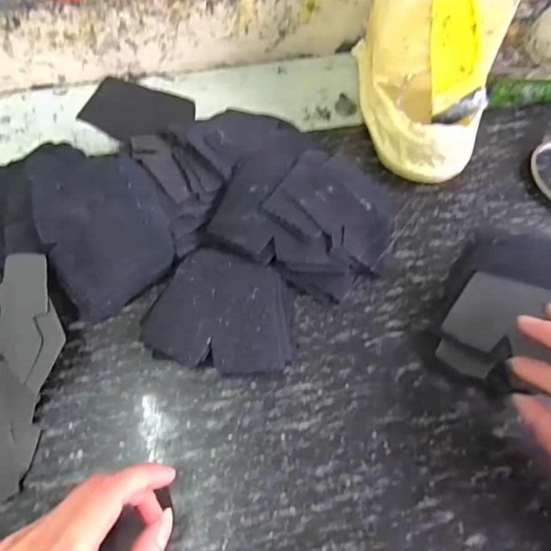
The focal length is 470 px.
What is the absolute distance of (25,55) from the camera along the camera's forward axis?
0.45 meters

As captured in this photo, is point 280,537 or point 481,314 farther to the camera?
point 481,314

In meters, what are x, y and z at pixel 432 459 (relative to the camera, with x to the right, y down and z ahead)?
(0.108, 0.127, 0.334)

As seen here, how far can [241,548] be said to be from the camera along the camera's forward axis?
12.02 inches

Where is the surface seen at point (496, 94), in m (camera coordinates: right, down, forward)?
(0.231, -0.190, 0.489)

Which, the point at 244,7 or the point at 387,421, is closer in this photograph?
the point at 387,421

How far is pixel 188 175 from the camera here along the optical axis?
372mm

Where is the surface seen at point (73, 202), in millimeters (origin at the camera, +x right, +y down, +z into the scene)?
(-145, -53, 330)

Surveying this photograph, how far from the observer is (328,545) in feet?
1.01

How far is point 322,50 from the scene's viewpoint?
0.52m

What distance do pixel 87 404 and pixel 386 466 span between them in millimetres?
212

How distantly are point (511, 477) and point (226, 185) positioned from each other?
29.6 centimetres

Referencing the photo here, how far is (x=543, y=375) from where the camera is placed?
29.9 centimetres

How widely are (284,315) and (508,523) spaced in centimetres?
20.1

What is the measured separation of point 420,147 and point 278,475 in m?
0.28

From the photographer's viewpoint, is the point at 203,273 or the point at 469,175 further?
the point at 469,175

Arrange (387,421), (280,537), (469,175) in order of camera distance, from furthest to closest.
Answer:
(469,175)
(387,421)
(280,537)

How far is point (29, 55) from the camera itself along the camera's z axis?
0.45 m

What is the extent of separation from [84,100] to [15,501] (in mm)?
363

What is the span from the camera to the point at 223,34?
475 millimetres

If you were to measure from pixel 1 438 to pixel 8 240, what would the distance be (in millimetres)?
136

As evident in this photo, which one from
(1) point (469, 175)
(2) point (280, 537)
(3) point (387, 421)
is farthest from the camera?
(1) point (469, 175)

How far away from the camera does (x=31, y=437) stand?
12.55 inches
